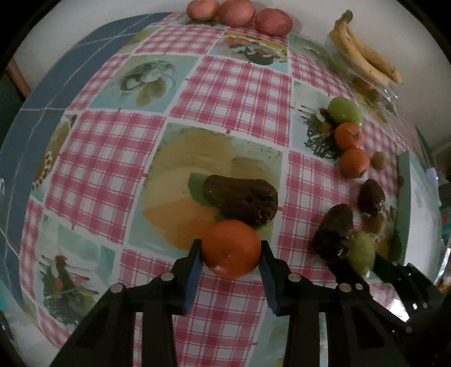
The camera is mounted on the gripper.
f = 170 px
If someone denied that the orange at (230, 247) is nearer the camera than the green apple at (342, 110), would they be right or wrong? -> Wrong
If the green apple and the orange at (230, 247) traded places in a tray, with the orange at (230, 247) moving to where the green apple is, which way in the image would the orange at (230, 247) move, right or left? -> Right
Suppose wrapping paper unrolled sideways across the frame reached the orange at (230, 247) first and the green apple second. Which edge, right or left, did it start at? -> Left
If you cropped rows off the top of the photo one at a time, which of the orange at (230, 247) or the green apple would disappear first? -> The green apple
